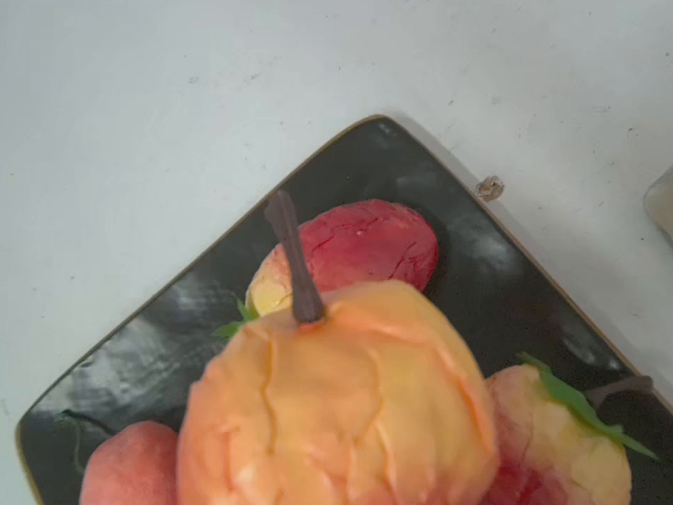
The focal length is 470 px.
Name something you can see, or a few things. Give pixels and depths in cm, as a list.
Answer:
- orange fruit (332, 466): 6.0 cm

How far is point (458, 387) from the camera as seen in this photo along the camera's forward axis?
7.1 cm

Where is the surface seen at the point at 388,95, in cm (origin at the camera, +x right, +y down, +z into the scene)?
(2.5, -7.2, 23.3)

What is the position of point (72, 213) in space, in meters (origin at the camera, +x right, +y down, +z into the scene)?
(-0.138, -0.019, 0.237)

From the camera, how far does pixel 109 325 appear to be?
0.711 ft

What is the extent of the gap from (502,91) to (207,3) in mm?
169

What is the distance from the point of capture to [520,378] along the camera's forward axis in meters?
0.146

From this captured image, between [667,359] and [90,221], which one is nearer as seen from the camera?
[667,359]

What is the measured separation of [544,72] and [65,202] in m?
0.245

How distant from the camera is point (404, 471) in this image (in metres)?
0.063

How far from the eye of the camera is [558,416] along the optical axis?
13.7 cm

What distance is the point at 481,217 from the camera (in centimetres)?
19.6

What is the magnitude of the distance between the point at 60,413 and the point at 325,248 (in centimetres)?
13.3

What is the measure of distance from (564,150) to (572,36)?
5.6 cm

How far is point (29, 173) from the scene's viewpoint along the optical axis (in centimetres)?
24.9

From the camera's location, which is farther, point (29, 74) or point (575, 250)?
point (29, 74)

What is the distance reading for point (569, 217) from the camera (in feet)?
0.667

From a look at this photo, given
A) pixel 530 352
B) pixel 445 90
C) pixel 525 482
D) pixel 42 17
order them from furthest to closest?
pixel 42 17, pixel 445 90, pixel 530 352, pixel 525 482
